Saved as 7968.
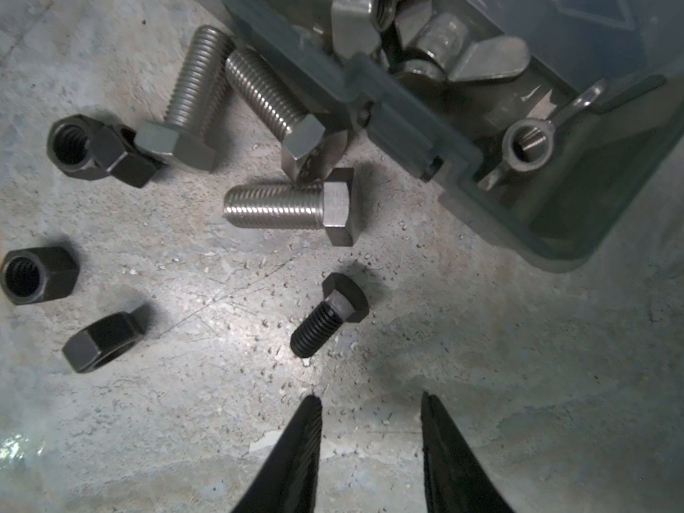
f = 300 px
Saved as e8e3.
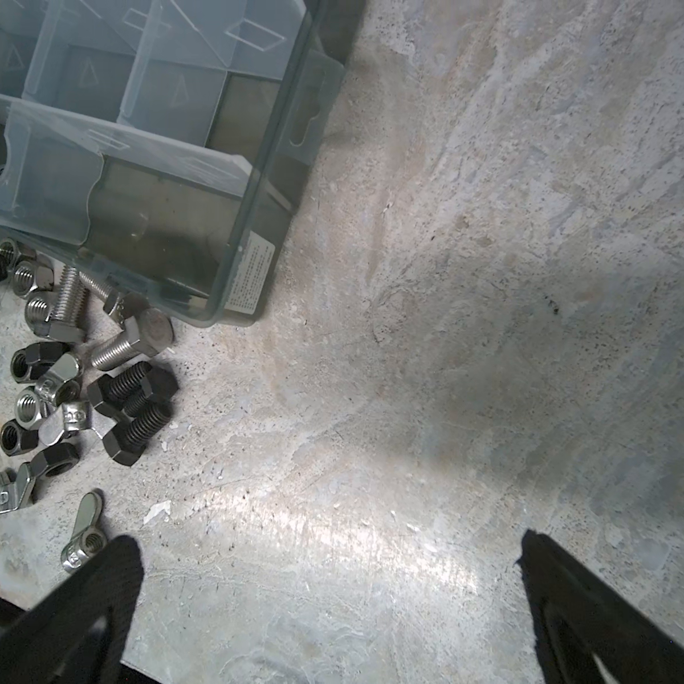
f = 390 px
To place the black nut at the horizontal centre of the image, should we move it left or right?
right
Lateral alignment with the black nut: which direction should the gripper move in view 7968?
left
